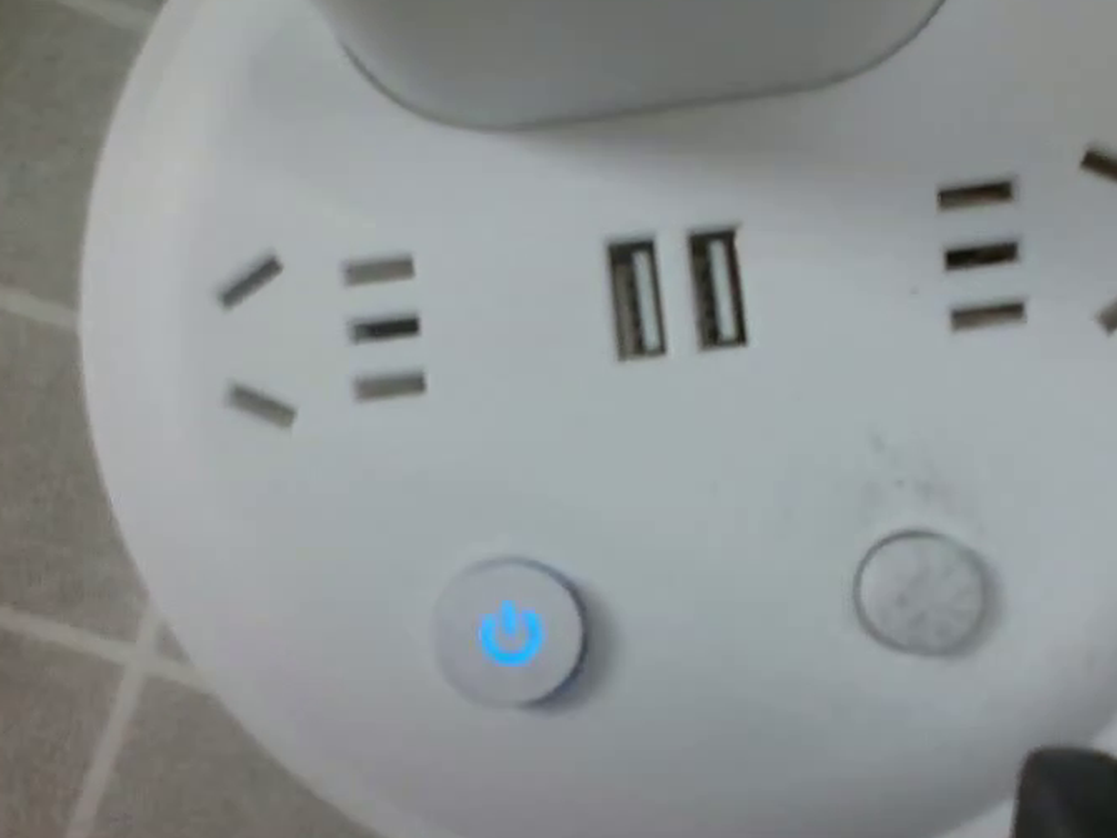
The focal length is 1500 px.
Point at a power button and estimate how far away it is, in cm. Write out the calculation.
Location: (506, 604)
Endpoints: (436, 633), (582, 633)
Size in pixels = 582 - 436 = 146 px
Physical size ≈ 1.5 cm
Distance from the camera = focal length × physical size / size in pixels = 1500 × 1.5 / 146 = 15.4 cm
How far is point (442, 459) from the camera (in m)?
0.16
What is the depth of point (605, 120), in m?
0.16
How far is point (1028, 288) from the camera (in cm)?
15.6
